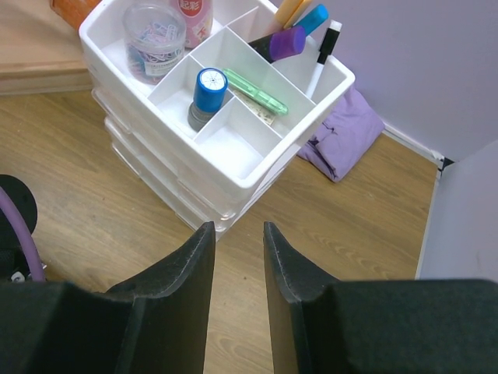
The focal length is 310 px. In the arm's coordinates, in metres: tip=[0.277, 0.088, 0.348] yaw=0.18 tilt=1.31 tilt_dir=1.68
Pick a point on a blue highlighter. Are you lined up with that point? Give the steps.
Blue highlighter: pixel (319, 15)
Going straight down, the gripper lands at: (191, 295)
Error right in the image ≈ 0.082 m
Error up in the image ≈ 0.221 m
Image right, in the arm's axes = (cos(yaw), sin(yaw)) = (cos(0.18), sin(0.18)) = (0.984, 0.179)
Image up, in the arm's axes = (-sin(yaw), cos(yaw)) = (-0.179, 0.984)
Move = error right × image right + error up × image up = 0.082 × (0.984, 0.179) + 0.221 × (-0.179, 0.984) = (0.041, 0.232) m
New position = tip + move = (0.277, 0.088) + (0.041, 0.232) = (0.318, 0.320) m
Distance to move = √(0.041² + 0.232²) = 0.236 m
Lined up (within 0.02 m)? 0.236 ≥ 0.02, so no
